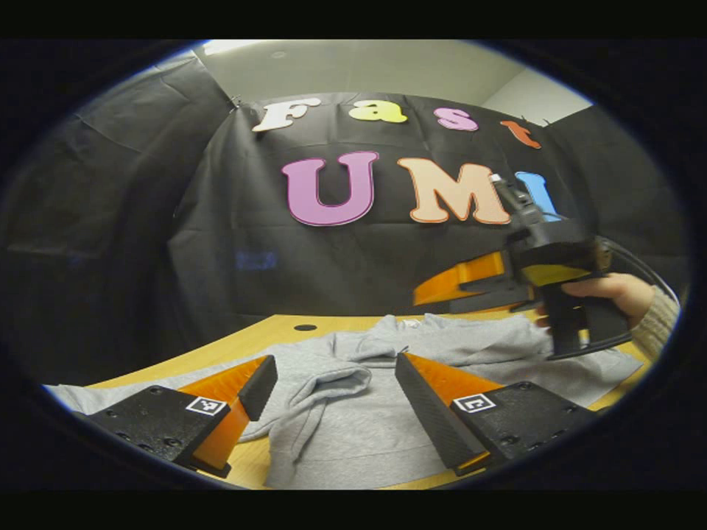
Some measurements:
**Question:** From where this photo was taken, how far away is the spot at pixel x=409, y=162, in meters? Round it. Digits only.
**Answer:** 0.65

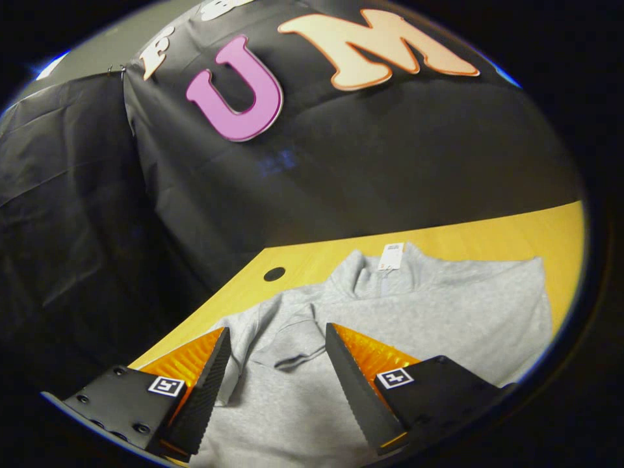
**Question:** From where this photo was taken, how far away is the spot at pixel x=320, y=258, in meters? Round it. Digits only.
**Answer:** 0.48

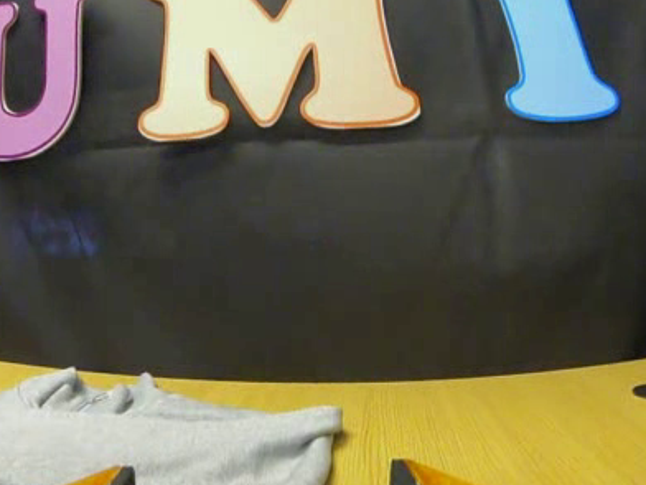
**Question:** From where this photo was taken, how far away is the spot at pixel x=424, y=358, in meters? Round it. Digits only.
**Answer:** 0.64

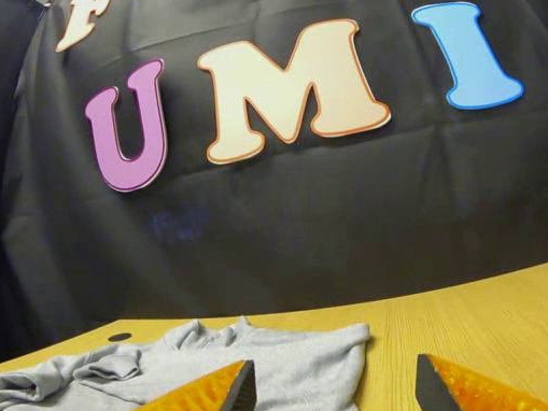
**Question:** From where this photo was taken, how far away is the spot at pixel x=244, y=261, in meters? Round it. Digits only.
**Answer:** 0.69

